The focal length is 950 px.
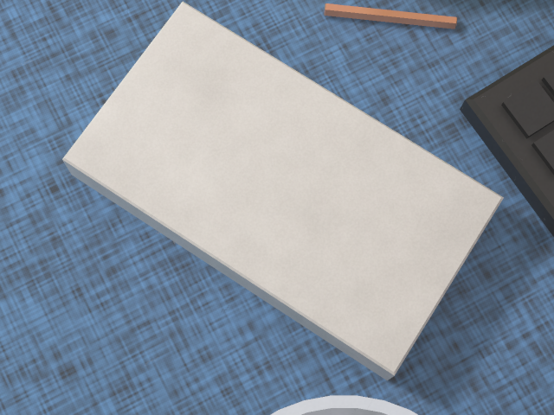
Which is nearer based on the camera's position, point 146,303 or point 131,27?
point 146,303

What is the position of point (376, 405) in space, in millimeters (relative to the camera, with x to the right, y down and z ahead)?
(24, 49, 233)

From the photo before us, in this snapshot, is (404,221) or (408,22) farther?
(408,22)

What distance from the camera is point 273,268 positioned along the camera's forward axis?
331 mm

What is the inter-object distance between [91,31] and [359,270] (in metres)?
0.145

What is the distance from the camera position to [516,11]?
1.255ft

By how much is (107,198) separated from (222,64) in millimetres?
66

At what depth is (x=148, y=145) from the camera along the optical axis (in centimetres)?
34.2

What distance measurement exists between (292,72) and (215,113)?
0.033 meters

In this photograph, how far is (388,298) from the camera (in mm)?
329

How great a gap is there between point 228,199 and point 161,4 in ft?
0.308

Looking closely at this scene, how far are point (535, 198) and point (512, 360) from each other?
0.060 m

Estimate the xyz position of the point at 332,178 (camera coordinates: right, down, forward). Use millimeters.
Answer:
(20, -10, 341)

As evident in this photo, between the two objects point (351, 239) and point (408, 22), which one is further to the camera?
point (408, 22)

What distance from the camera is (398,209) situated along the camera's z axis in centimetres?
33.8

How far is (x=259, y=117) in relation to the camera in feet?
1.136

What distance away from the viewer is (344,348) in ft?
1.099

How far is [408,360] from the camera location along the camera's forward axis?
1.127 ft

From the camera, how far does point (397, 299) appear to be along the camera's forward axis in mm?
329

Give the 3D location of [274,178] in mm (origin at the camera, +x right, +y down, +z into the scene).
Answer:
(-1, -10, 340)
